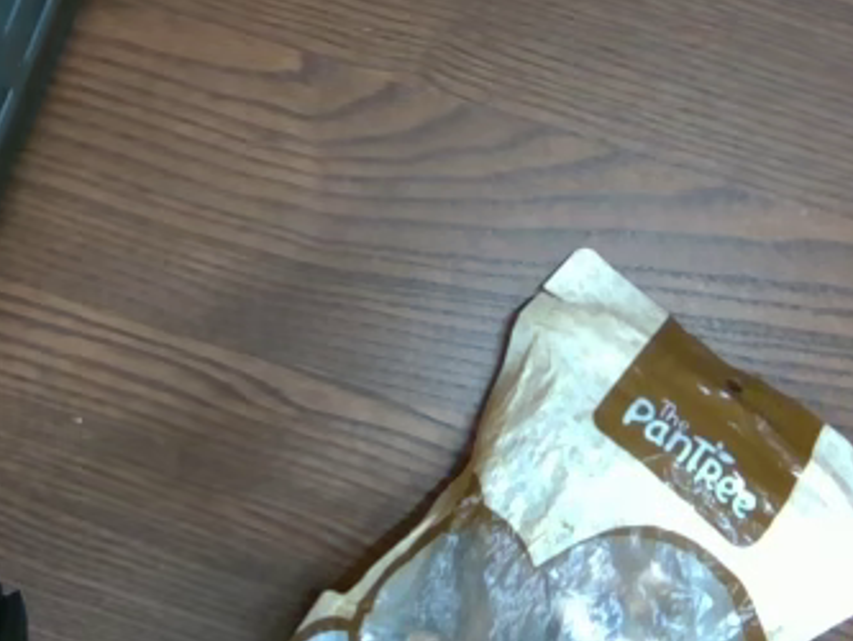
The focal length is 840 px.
### Which way is the snack pouch @ column 662, row 529, left or right of the gripper jaws?
1) left
2) right
2

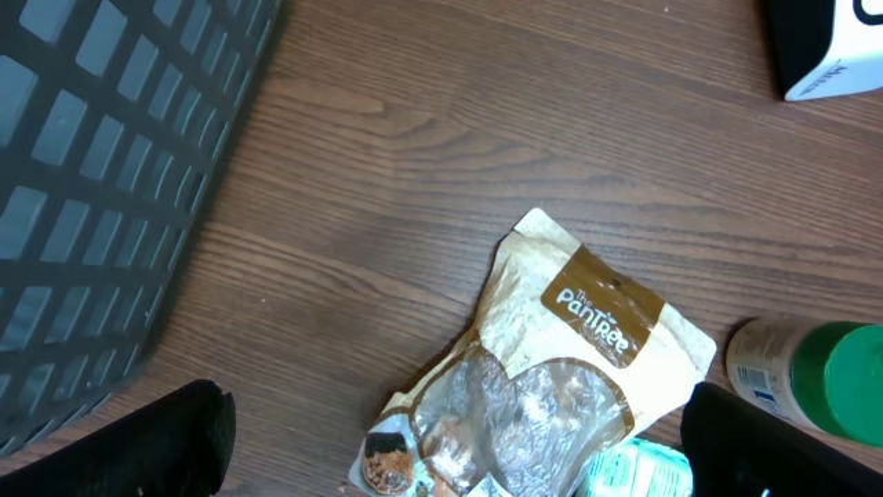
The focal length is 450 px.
### Which way is the snack pouch, left or right of the gripper jaws?
1) left
2) right
2

